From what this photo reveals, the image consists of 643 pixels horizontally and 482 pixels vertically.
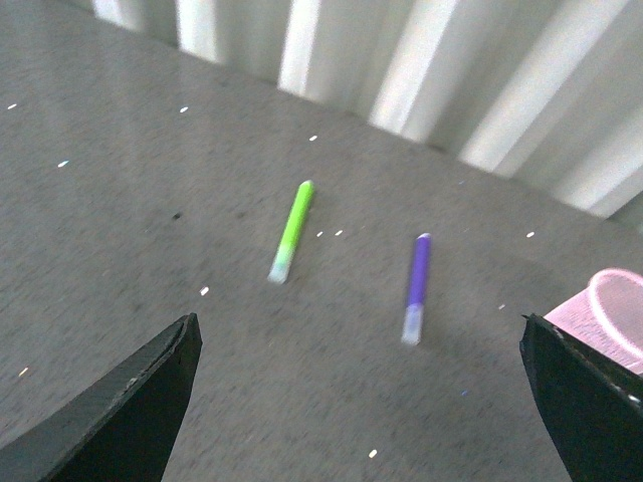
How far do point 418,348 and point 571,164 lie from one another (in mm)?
406

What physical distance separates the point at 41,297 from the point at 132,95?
0.297 meters

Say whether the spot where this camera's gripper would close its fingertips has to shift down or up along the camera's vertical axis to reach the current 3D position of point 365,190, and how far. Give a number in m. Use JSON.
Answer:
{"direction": "up", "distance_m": 0.091}

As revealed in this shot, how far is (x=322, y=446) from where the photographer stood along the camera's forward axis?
304 mm

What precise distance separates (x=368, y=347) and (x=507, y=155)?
36.6 cm

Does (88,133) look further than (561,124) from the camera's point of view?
No

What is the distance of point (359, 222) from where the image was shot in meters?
0.459

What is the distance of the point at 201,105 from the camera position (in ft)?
1.722

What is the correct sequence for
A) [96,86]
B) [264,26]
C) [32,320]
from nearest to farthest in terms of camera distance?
[32,320] → [96,86] → [264,26]

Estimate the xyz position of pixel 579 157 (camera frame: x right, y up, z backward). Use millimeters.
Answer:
(370, 129, -570)

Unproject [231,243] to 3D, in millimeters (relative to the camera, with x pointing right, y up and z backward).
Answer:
(-89, 3, -397)

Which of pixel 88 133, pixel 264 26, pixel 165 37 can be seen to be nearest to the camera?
pixel 88 133

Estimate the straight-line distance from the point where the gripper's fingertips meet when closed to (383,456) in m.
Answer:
0.255

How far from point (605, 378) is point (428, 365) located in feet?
1.007

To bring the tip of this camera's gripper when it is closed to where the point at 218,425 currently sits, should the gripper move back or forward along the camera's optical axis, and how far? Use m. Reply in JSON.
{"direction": "forward", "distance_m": 0.194}

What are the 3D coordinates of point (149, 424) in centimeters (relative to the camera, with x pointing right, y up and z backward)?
(-3.3, -3.4, -7.6)

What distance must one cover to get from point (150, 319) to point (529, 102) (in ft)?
1.624

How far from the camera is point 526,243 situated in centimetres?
50.9

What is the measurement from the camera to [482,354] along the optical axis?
388mm

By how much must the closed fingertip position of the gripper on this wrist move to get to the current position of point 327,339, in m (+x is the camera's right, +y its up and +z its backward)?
(-0.004, -0.062, -0.257)

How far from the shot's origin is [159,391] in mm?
79

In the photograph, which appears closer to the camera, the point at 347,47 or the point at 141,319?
the point at 141,319

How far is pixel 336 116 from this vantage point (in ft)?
1.912

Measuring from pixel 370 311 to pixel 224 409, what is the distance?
0.159m

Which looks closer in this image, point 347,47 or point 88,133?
point 88,133

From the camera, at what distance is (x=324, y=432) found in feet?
1.018

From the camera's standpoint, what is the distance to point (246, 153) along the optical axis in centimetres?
48.6
